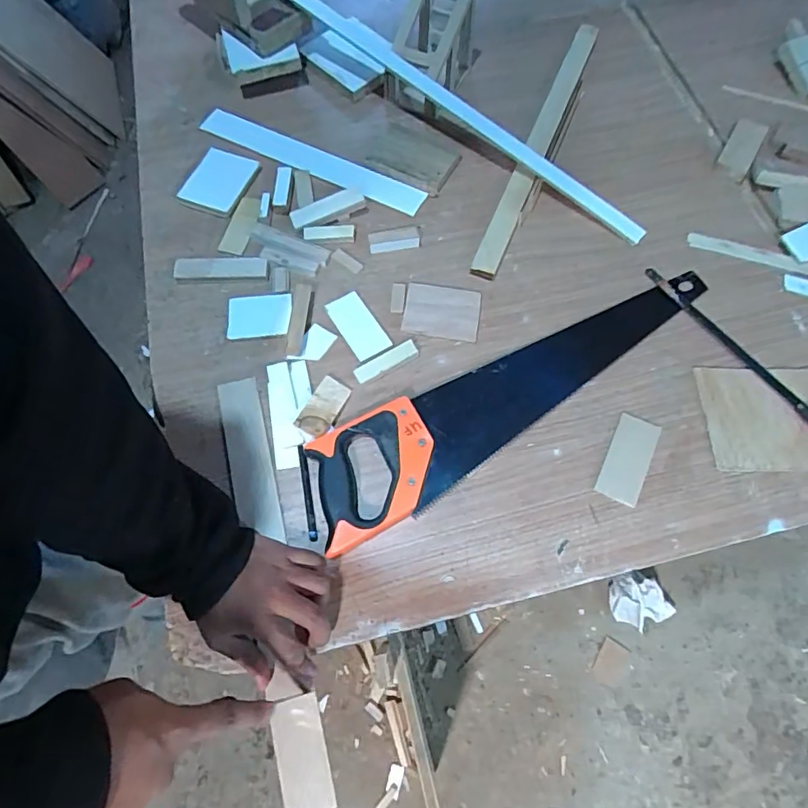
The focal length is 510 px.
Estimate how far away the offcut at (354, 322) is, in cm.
60.5
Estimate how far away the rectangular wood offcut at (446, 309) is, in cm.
60.8
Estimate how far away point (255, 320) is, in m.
0.608
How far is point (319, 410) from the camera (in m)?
0.550
